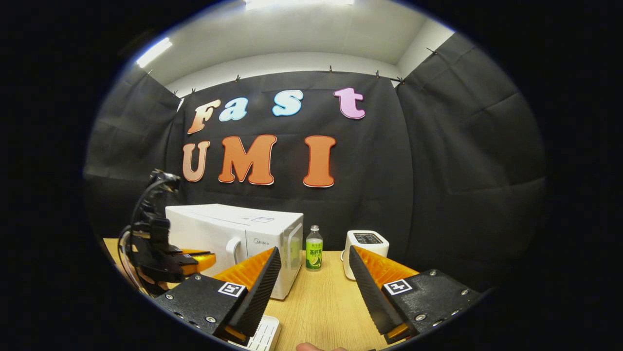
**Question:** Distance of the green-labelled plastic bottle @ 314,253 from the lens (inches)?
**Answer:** 19.8 inches, roughly.

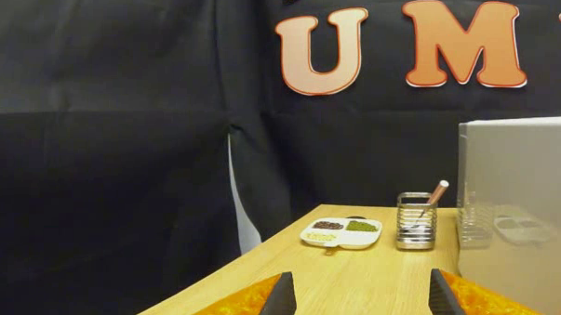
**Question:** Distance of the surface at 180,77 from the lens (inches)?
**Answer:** 34.4 inches, roughly.

